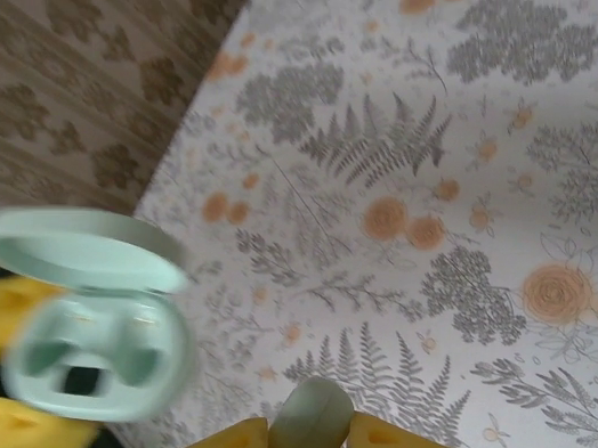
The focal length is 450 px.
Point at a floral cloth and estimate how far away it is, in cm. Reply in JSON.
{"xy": [405, 185], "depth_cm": 38.7}
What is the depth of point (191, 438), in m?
0.43
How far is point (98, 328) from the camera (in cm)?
14.0
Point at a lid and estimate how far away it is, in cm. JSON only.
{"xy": [73, 247], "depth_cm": 12.3}
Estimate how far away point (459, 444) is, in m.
0.30
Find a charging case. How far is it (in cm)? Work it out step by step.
Position in the image: (104, 352)
Endpoints: (75, 209), (92, 420)
Apparent size = √((92 − 75)² + (420 − 209)²) = 212 px
Actual size ≈ 6.0 cm
Depth = focal length × actual size / apparent size = 450 × 6.0 / 212 = 12.7 cm
